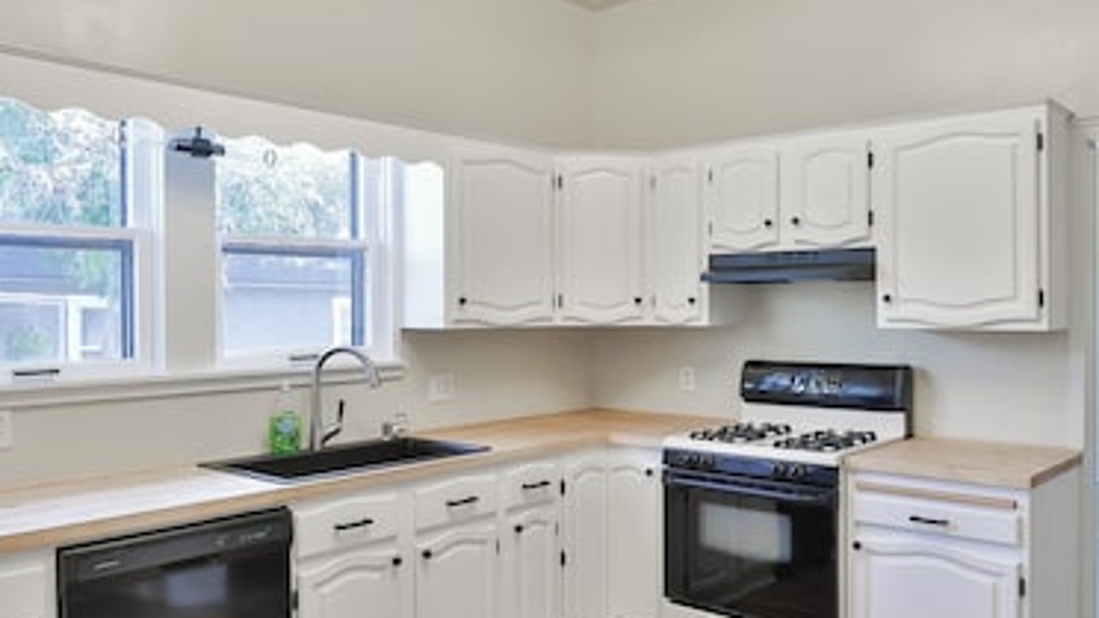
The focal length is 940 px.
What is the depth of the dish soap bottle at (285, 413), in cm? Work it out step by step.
Opposite edges: (286, 381), (286, 454)
True size ≈ 26.0 cm
Size in the image = 454 - 381 = 73 px
Depth = focal length * true size / size in the image = 940 * 26.0 / 73 = 334.8 cm
